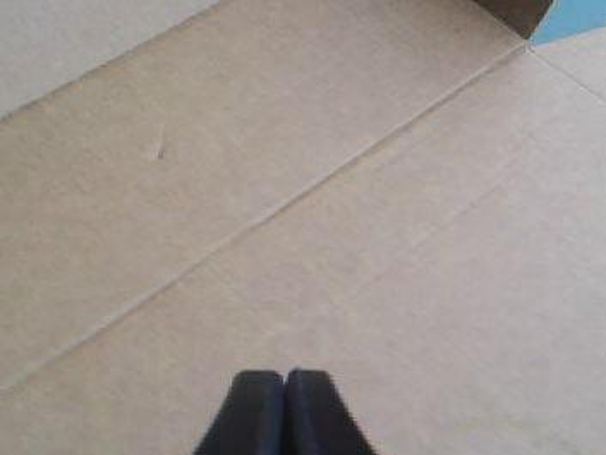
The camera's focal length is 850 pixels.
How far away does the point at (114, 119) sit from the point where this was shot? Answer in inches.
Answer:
about 13.9 in
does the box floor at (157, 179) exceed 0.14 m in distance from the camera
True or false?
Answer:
true
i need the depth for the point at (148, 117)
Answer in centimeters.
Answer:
about 35.6 cm
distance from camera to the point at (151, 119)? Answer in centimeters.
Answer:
about 35.5 cm
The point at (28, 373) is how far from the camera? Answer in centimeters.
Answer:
about 27.3 cm
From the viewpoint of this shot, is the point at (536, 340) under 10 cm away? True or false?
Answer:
false
